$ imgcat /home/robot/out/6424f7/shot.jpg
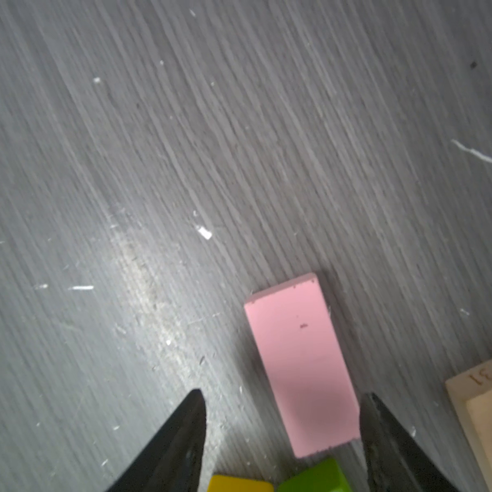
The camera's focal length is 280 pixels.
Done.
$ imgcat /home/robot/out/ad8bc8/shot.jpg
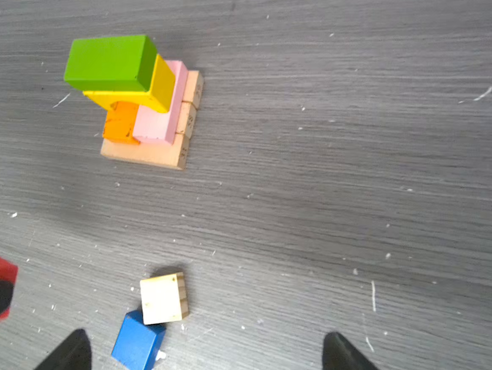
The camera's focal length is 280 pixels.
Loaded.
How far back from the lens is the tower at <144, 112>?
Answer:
It's about 221 mm away.
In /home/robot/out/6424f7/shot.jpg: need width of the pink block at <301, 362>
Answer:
It measures about 29 mm.
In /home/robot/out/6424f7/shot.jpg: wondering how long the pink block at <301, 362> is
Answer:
Around 61 mm long.
